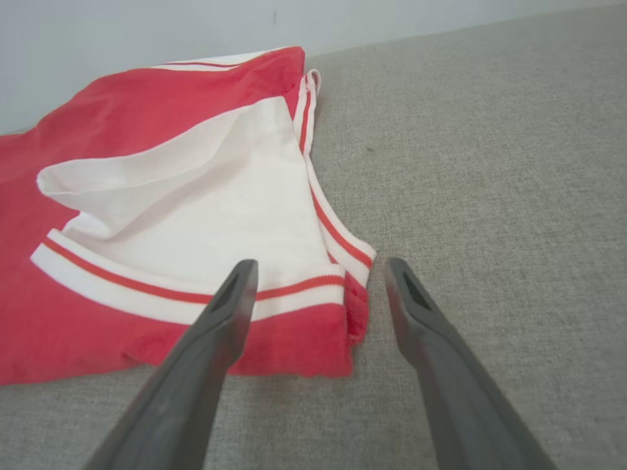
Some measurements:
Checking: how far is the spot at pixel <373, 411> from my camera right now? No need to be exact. Roughly 10 centimetres from the viewpoint.
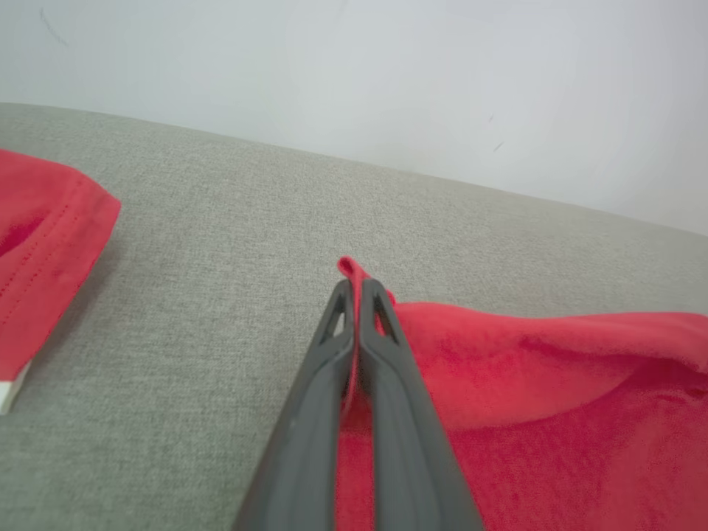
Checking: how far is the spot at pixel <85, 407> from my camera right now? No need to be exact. Roughly 11 centimetres from the viewpoint.
